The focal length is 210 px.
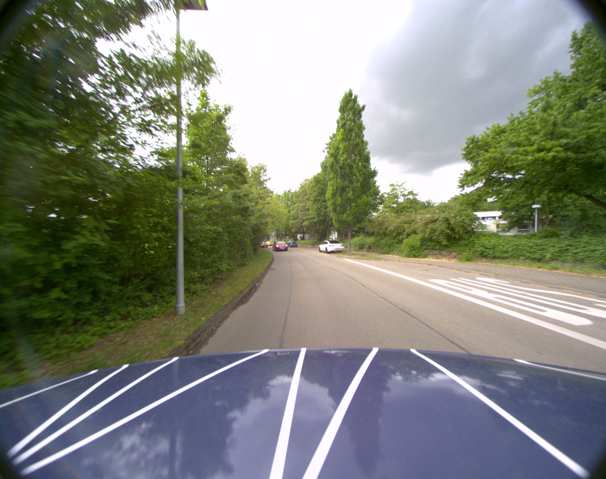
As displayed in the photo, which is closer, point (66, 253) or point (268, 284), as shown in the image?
point (66, 253)

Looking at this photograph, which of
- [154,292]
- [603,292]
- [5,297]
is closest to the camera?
[5,297]

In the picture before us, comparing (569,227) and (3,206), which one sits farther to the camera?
(569,227)

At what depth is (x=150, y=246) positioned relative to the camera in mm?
3689

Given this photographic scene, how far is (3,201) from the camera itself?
186cm

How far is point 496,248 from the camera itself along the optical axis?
1077cm

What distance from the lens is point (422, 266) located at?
1157 cm

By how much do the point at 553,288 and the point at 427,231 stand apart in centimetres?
853

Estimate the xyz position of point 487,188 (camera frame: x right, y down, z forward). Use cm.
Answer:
(1063, -308, 1232)

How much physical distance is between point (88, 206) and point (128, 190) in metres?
0.45

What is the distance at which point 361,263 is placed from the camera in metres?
14.0

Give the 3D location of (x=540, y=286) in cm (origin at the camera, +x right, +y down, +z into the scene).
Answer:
(713, 134, 642)

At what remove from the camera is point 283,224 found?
60.1 m

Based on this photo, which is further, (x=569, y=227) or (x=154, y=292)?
(x=569, y=227)

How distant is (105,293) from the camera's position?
351 centimetres

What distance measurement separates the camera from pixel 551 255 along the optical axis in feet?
29.5

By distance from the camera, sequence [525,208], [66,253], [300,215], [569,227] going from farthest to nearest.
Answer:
[525,208], [300,215], [569,227], [66,253]

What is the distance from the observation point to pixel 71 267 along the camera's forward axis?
9.20 feet

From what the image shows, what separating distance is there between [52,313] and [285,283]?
654 centimetres

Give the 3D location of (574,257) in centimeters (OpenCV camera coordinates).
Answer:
(1064, 60, 839)

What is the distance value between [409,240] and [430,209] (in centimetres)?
273

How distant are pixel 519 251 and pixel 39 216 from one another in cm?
1514

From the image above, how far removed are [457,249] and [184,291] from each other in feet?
45.2
